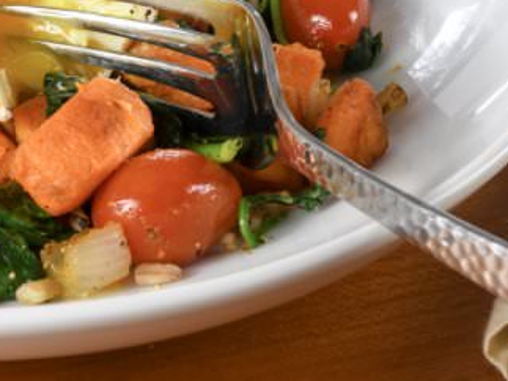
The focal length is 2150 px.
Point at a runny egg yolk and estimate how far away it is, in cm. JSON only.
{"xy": [19, 32], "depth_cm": 44.8}
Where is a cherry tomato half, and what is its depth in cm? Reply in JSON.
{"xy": [169, 205], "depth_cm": 41.1}
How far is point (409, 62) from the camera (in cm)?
46.2
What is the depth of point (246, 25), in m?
0.417
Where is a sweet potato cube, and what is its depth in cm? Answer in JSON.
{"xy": [82, 145], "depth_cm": 41.6}
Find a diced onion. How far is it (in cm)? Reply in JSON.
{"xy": [88, 260], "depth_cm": 40.5}
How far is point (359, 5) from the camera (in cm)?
47.2
